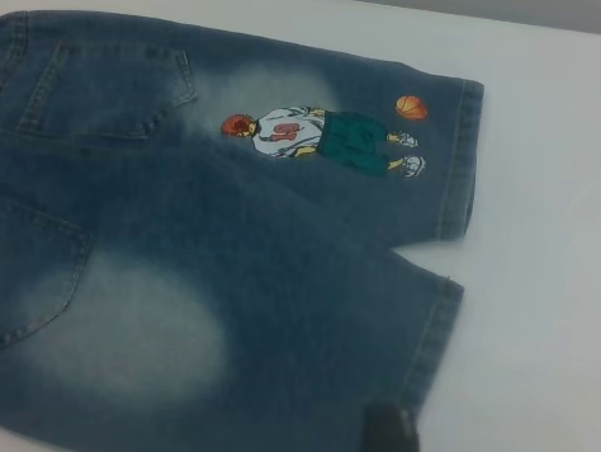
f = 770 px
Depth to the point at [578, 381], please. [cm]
50 centimetres from the camera.

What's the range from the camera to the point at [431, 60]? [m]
0.71 metres.

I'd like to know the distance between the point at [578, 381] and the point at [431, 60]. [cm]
It's about 34 centimetres.

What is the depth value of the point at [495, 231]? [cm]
Its depth is about 58 centimetres.

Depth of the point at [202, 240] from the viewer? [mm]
557 millimetres or so.

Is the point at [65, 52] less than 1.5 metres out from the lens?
Yes.

